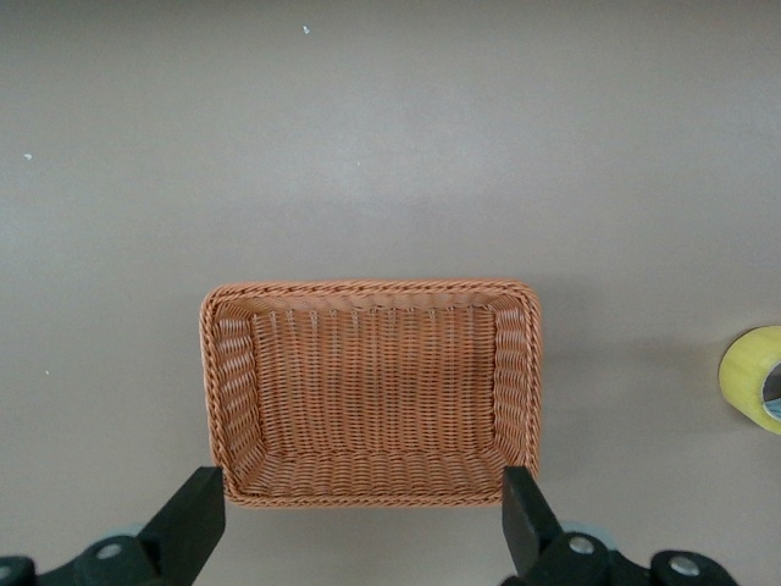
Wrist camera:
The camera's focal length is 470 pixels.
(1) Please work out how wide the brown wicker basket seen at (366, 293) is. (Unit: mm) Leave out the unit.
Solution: 237
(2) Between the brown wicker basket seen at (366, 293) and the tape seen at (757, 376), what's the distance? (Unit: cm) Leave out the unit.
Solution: 41.6
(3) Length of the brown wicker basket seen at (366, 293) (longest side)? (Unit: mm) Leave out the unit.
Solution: 343
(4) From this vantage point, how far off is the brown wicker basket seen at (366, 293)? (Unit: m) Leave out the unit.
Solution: 0.469
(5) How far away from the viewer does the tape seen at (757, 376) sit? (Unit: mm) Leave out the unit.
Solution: 490
